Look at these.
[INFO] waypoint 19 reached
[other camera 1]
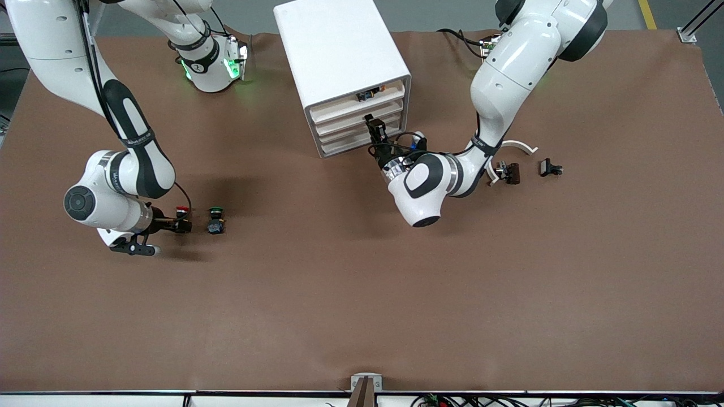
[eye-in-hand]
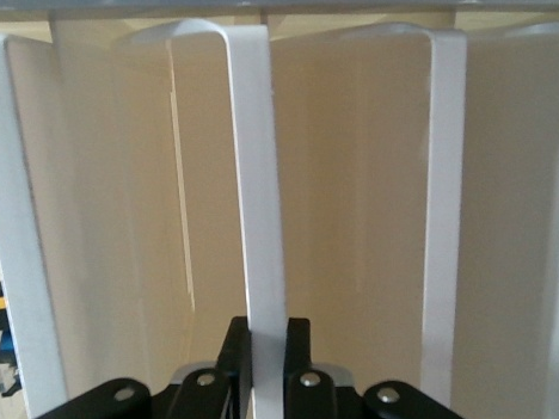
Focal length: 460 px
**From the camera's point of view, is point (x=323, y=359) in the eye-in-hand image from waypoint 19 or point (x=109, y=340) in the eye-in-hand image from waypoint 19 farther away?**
Point (x=323, y=359) in the eye-in-hand image from waypoint 19, I'd say.

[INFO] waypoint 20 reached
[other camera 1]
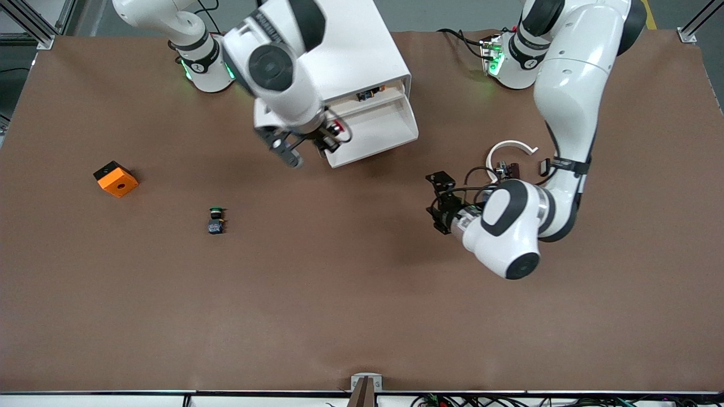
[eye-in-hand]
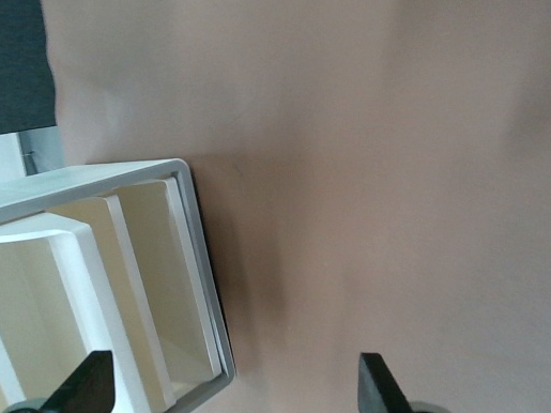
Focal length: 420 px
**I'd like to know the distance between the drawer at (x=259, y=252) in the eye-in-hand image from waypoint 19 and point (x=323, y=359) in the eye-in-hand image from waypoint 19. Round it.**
Straight line: 12 cm.

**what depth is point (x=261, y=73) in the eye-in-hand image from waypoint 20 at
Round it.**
About 33 cm.

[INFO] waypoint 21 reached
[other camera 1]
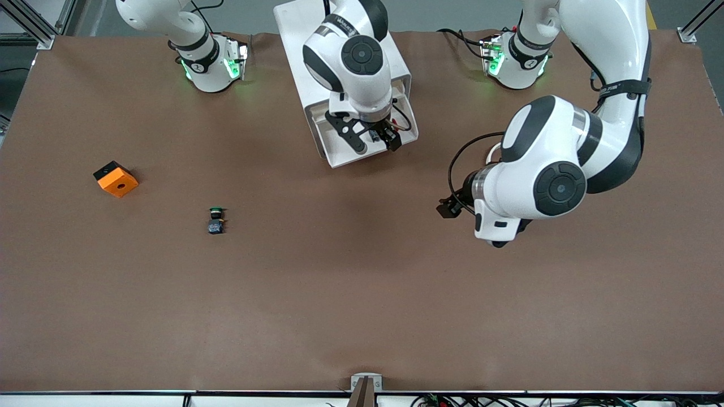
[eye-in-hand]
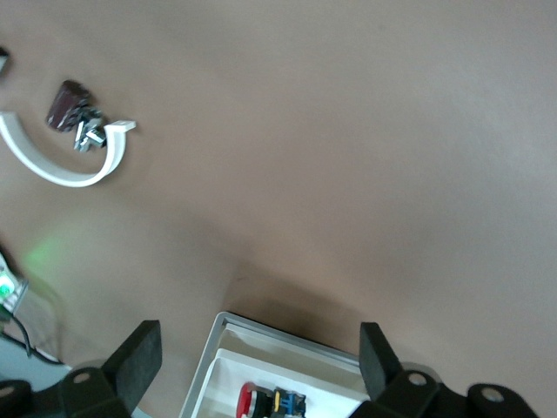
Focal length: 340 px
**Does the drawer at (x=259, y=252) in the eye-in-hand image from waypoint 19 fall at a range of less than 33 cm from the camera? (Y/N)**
Y.

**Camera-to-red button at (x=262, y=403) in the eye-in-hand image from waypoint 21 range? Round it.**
It's about 51 cm away.

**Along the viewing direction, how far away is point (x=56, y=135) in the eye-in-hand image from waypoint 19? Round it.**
14 cm, roughly.

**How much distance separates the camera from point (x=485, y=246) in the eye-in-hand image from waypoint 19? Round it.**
About 23 cm from the camera.

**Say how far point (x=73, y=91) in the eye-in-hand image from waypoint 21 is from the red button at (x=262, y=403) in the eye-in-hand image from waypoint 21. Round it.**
approx 50 cm

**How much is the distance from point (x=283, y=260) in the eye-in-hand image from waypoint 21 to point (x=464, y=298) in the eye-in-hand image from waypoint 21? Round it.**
Approximately 27 cm.

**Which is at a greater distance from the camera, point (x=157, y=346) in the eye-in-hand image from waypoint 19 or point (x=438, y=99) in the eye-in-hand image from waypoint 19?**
I think point (x=157, y=346) in the eye-in-hand image from waypoint 19.

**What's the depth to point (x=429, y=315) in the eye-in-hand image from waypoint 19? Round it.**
I'd estimate 17 cm.

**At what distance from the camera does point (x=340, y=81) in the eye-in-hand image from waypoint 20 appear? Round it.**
The camera is 28 cm from point (x=340, y=81) in the eye-in-hand image from waypoint 20.

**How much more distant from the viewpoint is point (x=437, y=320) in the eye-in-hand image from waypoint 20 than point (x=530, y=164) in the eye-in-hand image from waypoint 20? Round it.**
My estimate is 6 cm.

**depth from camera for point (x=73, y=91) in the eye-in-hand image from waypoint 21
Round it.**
I'd say 40 cm.

